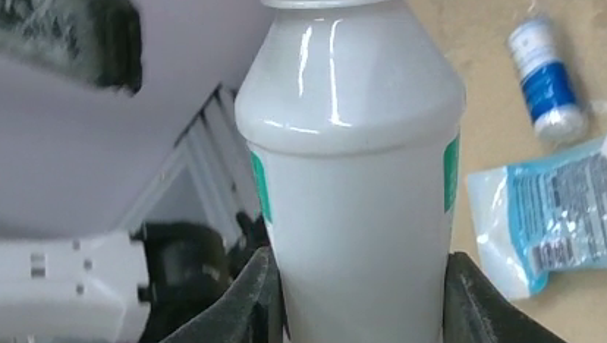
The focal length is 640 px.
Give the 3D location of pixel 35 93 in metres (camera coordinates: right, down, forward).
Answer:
(-0.265, -0.078, 0.670)

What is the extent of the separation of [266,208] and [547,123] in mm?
311

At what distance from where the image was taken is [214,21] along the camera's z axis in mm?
685

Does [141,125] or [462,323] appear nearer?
[462,323]

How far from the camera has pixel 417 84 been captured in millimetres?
110

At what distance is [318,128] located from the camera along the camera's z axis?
0.358 ft

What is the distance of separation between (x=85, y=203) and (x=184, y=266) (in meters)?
0.382

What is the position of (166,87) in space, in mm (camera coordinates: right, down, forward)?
(-147, -91, 720)

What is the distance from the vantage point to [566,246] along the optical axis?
1.197 feet

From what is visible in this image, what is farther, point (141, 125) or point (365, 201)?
point (141, 125)

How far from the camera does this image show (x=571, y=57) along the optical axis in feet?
1.376

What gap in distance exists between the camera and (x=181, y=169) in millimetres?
754

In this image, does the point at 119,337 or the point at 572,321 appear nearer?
the point at 572,321

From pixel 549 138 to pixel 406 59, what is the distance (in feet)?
1.056

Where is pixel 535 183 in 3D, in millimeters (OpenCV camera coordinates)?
(149, 8, 395)

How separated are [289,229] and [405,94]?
0.034 meters

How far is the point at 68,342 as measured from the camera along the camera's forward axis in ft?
2.714

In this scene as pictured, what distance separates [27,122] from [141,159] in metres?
0.131

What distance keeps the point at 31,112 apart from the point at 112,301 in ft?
1.110

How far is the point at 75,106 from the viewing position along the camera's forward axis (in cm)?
69.5

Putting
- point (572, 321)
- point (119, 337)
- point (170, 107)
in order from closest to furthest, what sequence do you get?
point (572, 321) < point (119, 337) < point (170, 107)

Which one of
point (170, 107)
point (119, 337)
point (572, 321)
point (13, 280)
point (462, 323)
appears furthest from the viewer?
point (170, 107)

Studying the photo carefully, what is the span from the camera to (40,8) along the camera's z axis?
96mm
